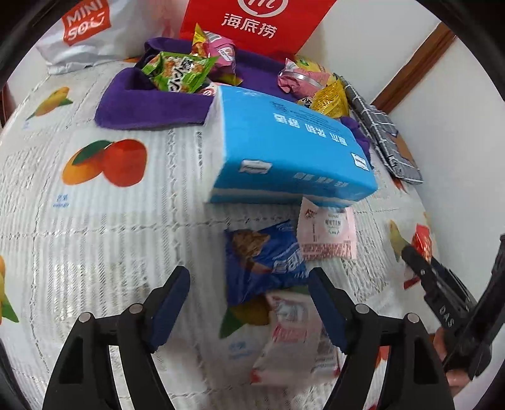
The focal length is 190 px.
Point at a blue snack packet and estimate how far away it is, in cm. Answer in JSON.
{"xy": [265, 259], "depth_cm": 12.6}
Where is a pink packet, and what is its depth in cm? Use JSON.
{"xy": [327, 231], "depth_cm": 15.6}
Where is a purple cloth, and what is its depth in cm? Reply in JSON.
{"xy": [132, 103], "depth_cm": 12.2}
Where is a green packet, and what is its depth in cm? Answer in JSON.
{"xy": [172, 71], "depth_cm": 13.6}
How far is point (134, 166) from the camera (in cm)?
13.3
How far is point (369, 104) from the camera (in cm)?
53.4
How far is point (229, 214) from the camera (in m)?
0.15
